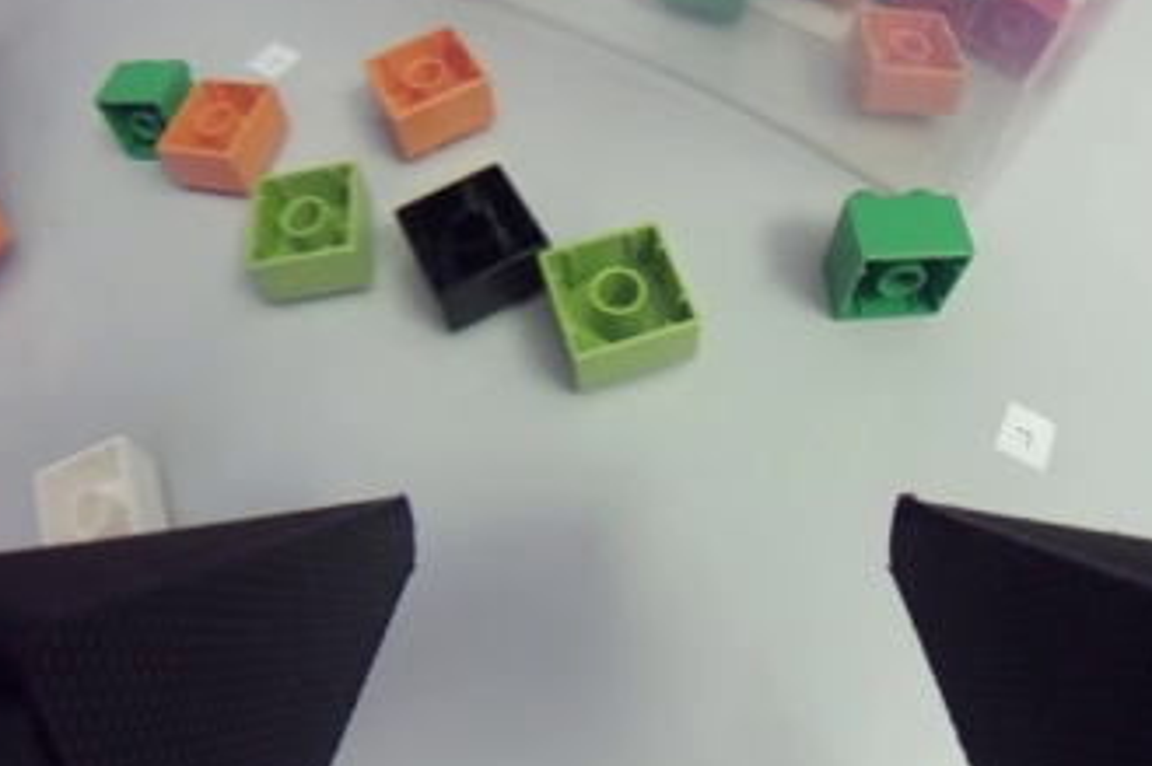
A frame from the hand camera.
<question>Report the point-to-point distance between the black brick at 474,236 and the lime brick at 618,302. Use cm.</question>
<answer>4.3 cm</answer>
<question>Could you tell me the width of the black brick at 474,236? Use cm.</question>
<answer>3.1 cm</answer>
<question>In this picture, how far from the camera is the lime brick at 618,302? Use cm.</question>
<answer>20.2 cm</answer>
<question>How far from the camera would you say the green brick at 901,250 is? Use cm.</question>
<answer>19.0 cm</answer>
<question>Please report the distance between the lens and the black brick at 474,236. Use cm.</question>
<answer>20.6 cm</answer>
